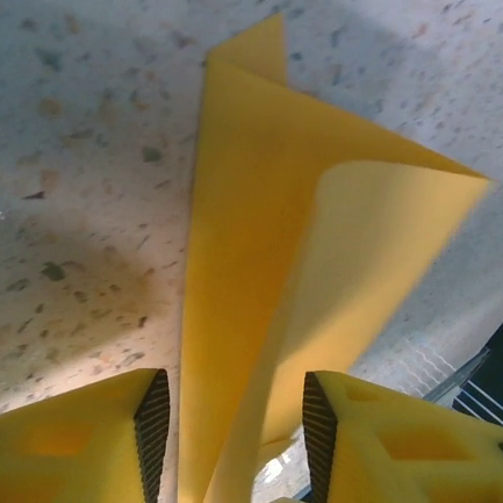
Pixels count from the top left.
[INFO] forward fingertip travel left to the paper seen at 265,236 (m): 0.014
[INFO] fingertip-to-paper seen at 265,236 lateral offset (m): right 0.006
